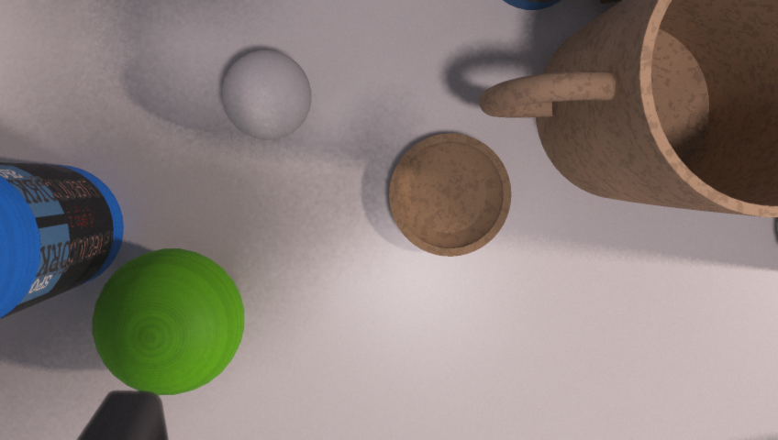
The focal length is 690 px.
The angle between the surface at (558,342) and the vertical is 90°.
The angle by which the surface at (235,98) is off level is 40°.
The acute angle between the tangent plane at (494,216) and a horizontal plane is 47°.
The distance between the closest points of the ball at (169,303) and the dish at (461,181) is 7.9 cm.
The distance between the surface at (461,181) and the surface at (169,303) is 14.8 cm.
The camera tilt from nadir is 5°.
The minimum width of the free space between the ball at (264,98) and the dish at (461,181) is 4.8 cm.
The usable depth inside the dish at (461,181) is 0.7 cm.
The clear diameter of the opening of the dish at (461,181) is 5.1 cm.
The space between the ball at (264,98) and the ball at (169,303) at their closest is 5.7 cm.
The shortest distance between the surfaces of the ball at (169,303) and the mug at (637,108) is 13.0 cm.
